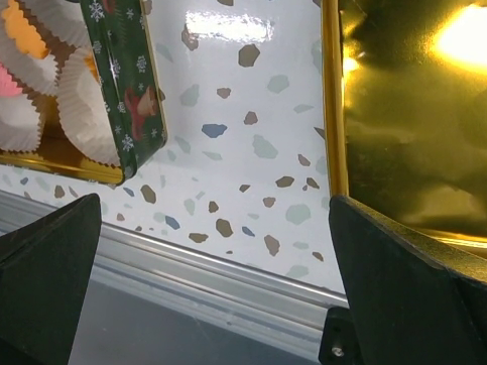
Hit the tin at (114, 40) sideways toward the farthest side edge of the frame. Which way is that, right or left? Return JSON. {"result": "right"}
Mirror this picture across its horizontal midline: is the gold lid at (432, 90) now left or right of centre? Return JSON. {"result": "right"}
